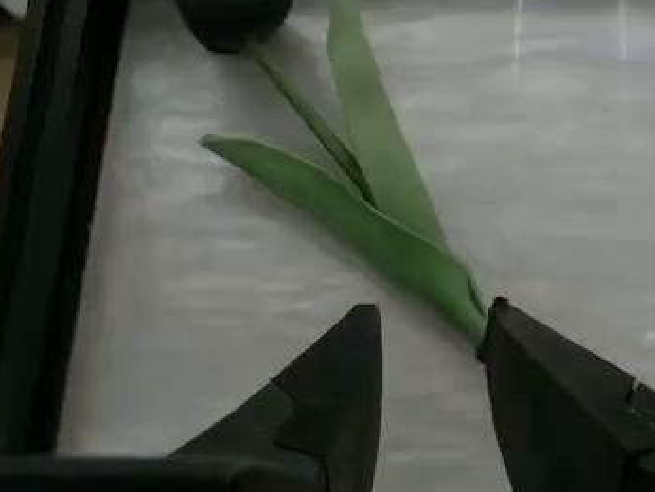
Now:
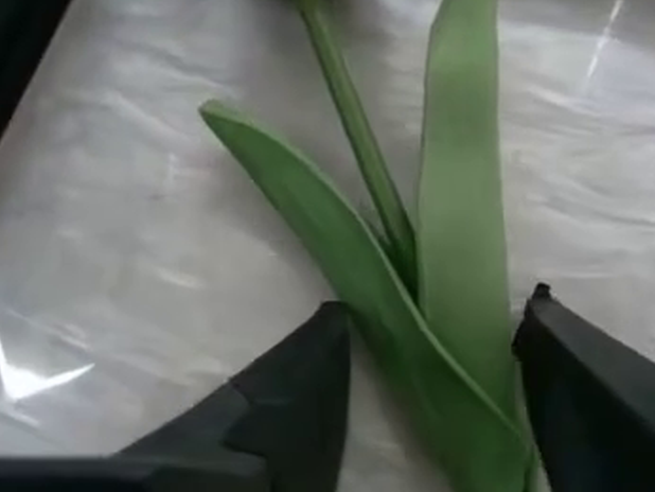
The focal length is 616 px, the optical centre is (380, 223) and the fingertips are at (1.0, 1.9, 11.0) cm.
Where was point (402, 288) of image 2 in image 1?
[366, 203]
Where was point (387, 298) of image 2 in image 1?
[362, 214]
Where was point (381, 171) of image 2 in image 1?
[337, 136]
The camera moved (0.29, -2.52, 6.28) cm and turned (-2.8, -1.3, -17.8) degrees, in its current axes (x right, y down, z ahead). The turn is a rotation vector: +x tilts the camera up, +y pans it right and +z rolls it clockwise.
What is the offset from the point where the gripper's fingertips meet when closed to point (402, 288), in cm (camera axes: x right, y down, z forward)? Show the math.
In image 1: (366, 203)
Lens distortion: small
Without the rotation = (366, 203) rotated by (2.8, 1.3, 17.8) degrees = (391, 172)
Shift in y = 172 - 288 = -116 px
Pixels from centre = 172 - 223 = -51 px
Depth = (focal length · move down - pixels from centre · move ahead) / shift = (616 · (-2.52) - (-51) · 6.28) / (-116) = (-1552.32 - (-320.28)) / (-116) = -1232.04 / (-116) = 10.6 cm
Right of the camera = (x - centre x) · depth / focal length = (402 - 380) · 10.6 / 616 = 0.4 cm
Down from the camera = (y - centre y) · depth / focal length = (288 - 223) · 10.6 / 616 = 1.1 cm
Offset = (right, down, depth) - fingertips = (0.4, 1.1, 10.6) - (1.0, 1.9, 11.0) = (-0.6, -0.8, -0.4) cm
Would closing now pinch that exact spot? yes
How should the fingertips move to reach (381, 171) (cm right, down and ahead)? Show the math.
In image 1: (337, 136)
Lens distortion: small
Without the rotation = (337, 136) rotated by (2.8, 1.3, 17.8) degrees = (384, 99)
Shift in y = 99 - 171 = -72 px
Pixels from centre = 99 - 223 = -124 px
Depth = (focal length · move down - pixels from centre · move ahead) / shift = (616 · (-2.52) - (-124) · 6.28) / (-72) = (-1552.32 - (-778.72)) / (-72) = -773.6 / (-72) = 10.7 cm
Right of the camera = (x - centre x) · depth / focal length = (381 - 380) · 10.7 / 616 = 0.0 cm
Down from the camera = (y - centre y) · depth / focal length = (171 - 223) · 10.7 / 616 = -0.9 cm
Offset = (right, down, depth) - fingertips = (0.0, -0.9, 10.7) - (1.0, 1.9, 11.0) = (-1.0, -2.8, -0.3) cm
Would closing now pinch that exact spot? no
